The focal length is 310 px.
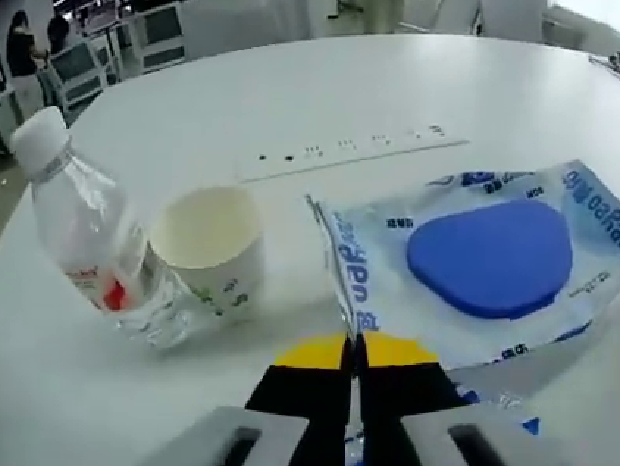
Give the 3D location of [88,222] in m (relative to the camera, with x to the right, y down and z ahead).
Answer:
(-0.111, -0.001, 0.126)

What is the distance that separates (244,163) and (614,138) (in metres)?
0.637

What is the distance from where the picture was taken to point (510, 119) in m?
0.387

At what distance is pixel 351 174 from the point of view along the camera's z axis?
0.325m

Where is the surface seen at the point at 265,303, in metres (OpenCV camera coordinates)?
(-0.035, 0.054, 0.232)

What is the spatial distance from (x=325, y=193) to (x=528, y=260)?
208 mm

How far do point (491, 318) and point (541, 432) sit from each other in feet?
0.378

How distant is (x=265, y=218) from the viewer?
0.968 ft

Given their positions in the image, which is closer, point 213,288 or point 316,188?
point 213,288

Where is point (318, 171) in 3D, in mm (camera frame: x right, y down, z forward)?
(8, -67, 335)

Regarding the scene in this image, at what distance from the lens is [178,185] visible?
13.55 inches

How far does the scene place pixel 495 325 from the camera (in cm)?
12.4

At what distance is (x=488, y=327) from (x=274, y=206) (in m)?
0.227

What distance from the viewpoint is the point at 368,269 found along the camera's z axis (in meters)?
0.145

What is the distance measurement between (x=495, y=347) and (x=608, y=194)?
14.0 cm

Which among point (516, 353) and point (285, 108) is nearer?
point (516, 353)

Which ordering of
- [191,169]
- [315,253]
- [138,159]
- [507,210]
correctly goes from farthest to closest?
[138,159] → [191,169] → [315,253] → [507,210]

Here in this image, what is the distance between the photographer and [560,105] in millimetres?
424

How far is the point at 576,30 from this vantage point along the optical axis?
4.003 feet

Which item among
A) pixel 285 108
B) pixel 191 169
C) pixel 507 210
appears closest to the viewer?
pixel 507 210

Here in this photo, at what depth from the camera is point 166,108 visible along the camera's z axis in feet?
1.686

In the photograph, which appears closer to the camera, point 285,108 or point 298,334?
point 298,334

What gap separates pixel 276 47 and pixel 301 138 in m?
0.506
